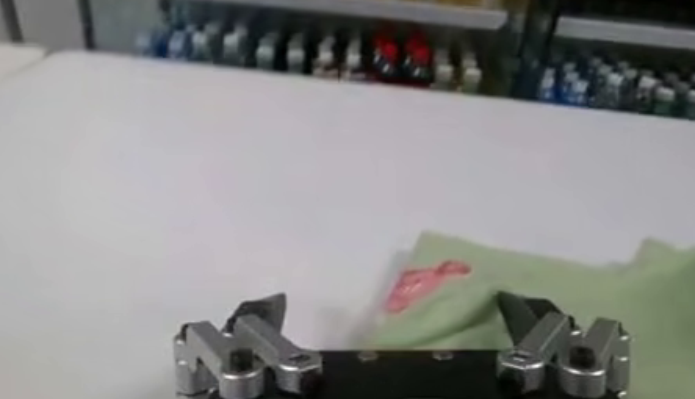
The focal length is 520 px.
The front-to-back separation from the surface at (473, 257) back to the surface at (243, 24) is 4 feet.
Checking the surface at (271, 61) against the surface at (86, 359), the one with less depth is the surface at (86, 359).
The direct distance between the surface at (271, 61) and the surface at (614, 66) works out to 3 feet.
Of the surface at (35, 229) and the surface at (204, 46), the lower depth value goes to the surface at (35, 229).
From the lens, the surface at (614, 66) is about 4 feet away.
